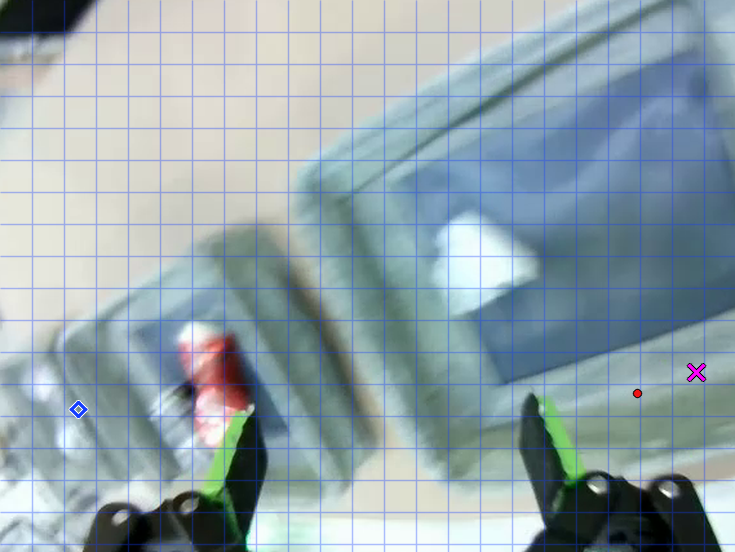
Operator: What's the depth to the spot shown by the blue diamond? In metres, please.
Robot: 0.488m or so.
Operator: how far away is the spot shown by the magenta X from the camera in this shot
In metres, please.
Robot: That's 0.240m.
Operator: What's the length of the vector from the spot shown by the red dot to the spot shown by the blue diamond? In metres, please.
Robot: roughly 0.580m
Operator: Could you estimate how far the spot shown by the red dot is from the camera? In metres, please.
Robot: Roughly 0.261m from the viewpoint.
